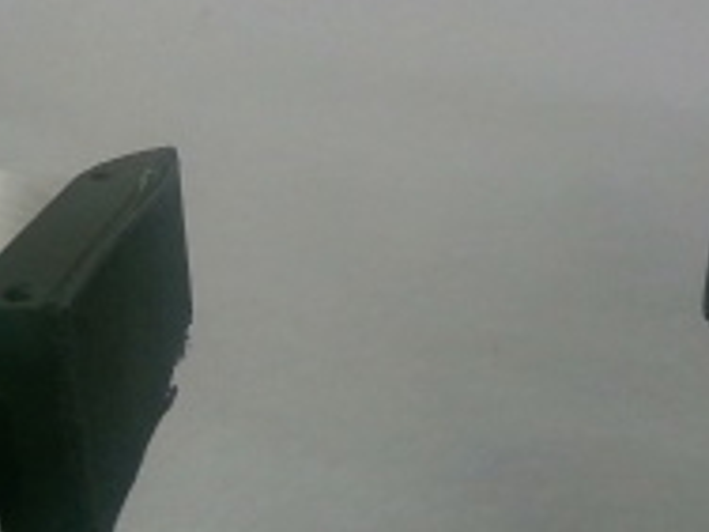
Query: Depth of the surface at (612,5) from the viewer? Measure in centimetres. Number only.
Result: 19.1
Query: I want to know how far the surface at (243,9) is from the camera. Measure in centimetres. Number only.
Result: 20.8
Query: Please determine whether the surface at (28,122) is closer to the camera than the surface at (654,216). Reply YES or NO.
Result: NO
Query: For the surface at (605,5) and the surface at (544,262), whose distance to the camera is larger?
Result: surface at (605,5)
Query: Is the surface at (326,326) less than 30 cm from the camera? Reply YES or NO.
Result: YES
Query: For the log: distance between the surface at (326,326) and the surface at (243,9)? Measure in centimetres. Number only.
Result: 9.3
Query: distance the surface at (612,5) and the surface at (654,216)
Measure in centimetres. Number only.
Result: 6.0
